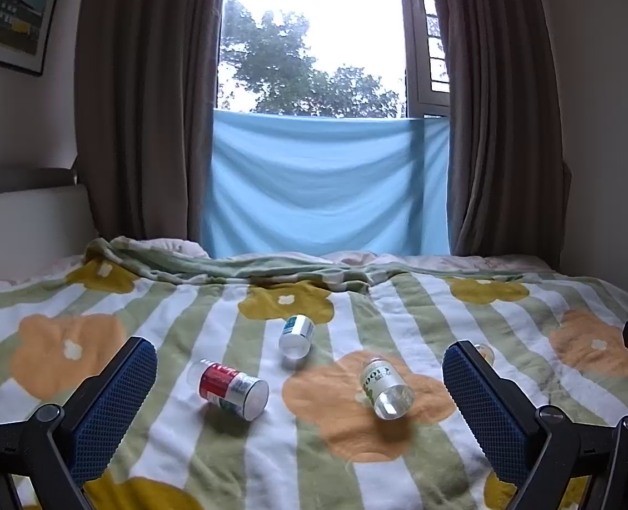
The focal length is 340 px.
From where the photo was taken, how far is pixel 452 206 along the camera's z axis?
140.4 centimetres

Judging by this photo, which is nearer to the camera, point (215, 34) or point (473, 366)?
point (473, 366)

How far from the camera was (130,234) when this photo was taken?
1265 millimetres

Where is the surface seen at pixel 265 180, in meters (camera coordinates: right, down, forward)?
(-0.204, -0.320, 1.434)

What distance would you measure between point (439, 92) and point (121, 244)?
1483 mm

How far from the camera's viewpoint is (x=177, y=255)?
1011 millimetres

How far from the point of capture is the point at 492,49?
3.786 ft

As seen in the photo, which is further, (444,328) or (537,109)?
(537,109)

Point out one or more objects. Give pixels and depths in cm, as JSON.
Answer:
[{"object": "flowered blanket", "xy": [279, 486], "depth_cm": 34.1}, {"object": "blue-labelled cup", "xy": [297, 335], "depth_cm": 64.5}, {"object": "red-labelled cup", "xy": [232, 389], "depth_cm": 46.2}, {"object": "green-labelled cup", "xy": [385, 388], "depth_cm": 46.5}]

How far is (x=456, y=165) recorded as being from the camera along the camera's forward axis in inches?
52.81

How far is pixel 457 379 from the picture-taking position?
10.3cm

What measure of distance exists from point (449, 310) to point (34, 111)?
1574mm

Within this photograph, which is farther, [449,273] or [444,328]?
[449,273]

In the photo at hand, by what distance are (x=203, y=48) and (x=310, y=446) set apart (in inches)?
53.21

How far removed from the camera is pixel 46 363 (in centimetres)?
44.5

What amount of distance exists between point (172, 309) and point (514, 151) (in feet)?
4.814

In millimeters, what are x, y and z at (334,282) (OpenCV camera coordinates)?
(57, 77, 965)

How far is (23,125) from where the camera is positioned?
0.863 m
